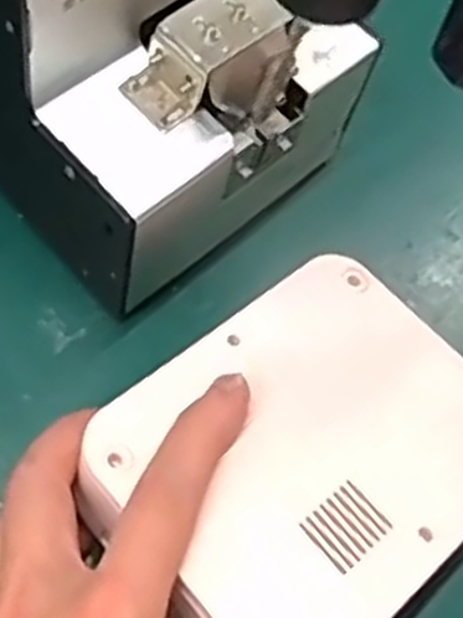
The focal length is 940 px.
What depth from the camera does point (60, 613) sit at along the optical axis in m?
0.25

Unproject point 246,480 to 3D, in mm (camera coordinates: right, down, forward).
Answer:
(4, 51, 293)

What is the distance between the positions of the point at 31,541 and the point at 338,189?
20.9 centimetres

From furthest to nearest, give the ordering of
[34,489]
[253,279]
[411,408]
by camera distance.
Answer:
1. [253,279]
2. [411,408]
3. [34,489]

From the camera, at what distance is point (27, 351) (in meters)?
0.36

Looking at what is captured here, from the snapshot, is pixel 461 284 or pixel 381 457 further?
pixel 461 284

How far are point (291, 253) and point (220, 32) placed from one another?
0.12m

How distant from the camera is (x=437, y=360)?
13.13 inches

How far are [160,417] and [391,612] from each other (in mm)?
86

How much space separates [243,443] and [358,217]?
0.14m

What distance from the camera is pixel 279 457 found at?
300 millimetres

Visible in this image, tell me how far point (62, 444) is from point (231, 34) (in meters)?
0.14

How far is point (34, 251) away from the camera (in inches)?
14.84

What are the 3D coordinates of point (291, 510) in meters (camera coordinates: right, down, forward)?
(0.017, 0.059, 0.292)

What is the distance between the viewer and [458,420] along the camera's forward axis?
323 mm

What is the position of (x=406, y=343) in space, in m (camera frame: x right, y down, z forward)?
(0.059, 0.011, 0.334)

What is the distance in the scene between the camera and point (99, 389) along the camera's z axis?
36.2cm

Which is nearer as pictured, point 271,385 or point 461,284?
point 271,385

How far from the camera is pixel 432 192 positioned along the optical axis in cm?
41.5

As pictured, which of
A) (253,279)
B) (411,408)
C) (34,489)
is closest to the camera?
(34,489)

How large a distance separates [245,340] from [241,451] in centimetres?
4.0

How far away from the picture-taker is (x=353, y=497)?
299mm

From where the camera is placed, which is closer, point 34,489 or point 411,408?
point 34,489
